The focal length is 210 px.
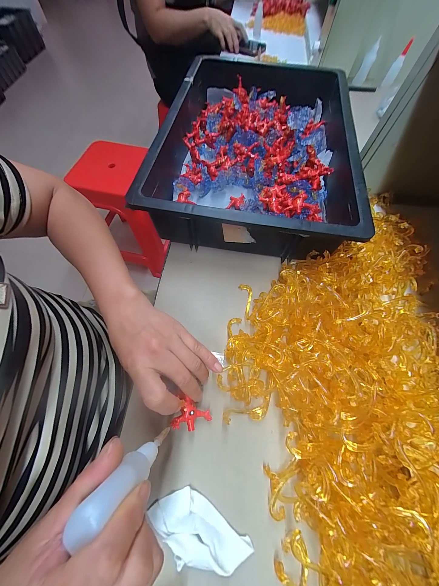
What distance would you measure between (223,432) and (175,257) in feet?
0.827

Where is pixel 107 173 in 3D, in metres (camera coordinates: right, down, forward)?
(-0.567, -0.600, 1.063)

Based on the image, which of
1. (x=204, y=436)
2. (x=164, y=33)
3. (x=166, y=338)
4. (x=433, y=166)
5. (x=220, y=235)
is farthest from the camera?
(x=164, y=33)

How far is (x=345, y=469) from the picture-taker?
20.3cm

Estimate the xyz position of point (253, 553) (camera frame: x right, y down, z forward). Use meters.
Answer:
(0.032, 0.247, 0.200)

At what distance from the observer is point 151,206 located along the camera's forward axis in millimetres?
263

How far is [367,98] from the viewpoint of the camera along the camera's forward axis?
0.636m

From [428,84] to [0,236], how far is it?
53.5cm

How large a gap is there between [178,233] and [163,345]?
0.599ft

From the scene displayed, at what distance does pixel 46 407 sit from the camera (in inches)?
8.29

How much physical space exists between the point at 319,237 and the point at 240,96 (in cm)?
40.1

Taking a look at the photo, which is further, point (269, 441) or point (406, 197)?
point (406, 197)

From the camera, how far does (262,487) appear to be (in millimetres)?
225

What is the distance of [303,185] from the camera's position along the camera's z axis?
340 millimetres

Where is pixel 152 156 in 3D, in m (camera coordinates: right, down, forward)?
(-0.097, -0.197, 0.305)

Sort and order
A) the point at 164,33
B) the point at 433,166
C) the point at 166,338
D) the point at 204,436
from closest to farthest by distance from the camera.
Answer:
the point at 166,338 → the point at 204,436 → the point at 433,166 → the point at 164,33

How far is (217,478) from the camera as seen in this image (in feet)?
0.743

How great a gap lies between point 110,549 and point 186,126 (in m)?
0.567

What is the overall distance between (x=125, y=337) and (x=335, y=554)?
0.257 m

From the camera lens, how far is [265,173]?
385mm

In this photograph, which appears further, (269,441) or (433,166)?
(433,166)

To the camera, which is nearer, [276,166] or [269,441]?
[269,441]

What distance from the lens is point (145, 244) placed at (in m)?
0.982
